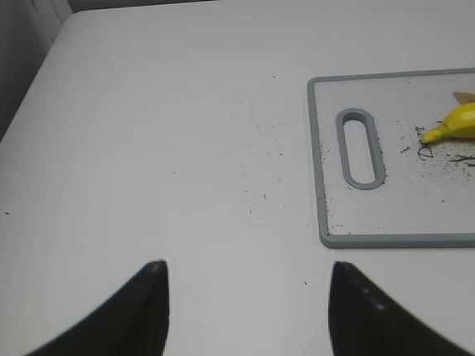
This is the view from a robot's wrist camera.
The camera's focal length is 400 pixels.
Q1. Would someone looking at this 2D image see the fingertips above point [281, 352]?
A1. yes

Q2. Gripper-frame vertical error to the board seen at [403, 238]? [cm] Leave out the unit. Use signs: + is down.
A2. 10

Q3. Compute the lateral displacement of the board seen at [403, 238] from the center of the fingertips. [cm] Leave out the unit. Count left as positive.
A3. -14

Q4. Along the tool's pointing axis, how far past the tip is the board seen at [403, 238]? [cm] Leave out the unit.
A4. 22

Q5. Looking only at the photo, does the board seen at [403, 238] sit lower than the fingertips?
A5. no

